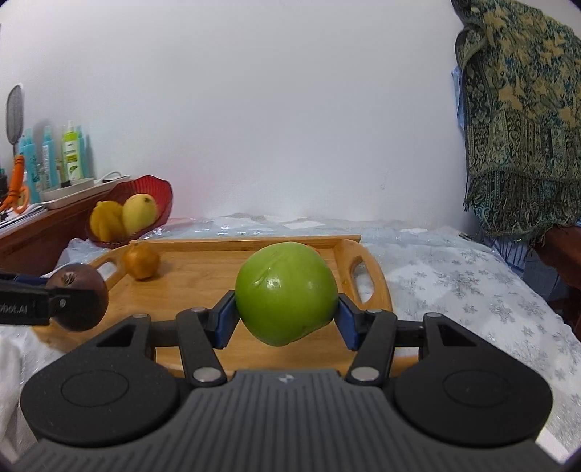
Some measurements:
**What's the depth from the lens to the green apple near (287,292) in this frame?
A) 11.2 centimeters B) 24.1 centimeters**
A

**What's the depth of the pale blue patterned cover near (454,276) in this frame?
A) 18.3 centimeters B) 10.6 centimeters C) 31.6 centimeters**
C

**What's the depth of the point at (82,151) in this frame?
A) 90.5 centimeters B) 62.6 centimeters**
B

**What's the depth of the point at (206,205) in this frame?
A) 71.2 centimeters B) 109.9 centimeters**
A

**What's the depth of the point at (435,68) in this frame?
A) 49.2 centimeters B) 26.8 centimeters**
A

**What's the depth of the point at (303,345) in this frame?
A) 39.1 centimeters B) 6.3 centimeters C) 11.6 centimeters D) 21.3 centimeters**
D

